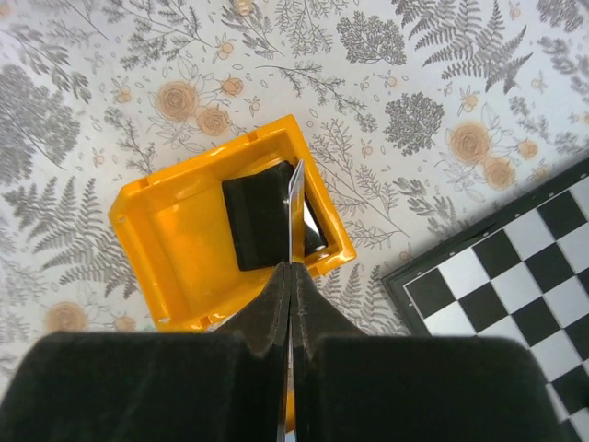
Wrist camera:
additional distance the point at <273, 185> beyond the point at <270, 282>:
21.7cm
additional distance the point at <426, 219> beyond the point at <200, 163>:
7.8cm
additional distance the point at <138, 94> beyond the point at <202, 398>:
31.8cm
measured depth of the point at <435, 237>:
34.9cm
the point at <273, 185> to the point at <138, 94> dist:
16.1cm
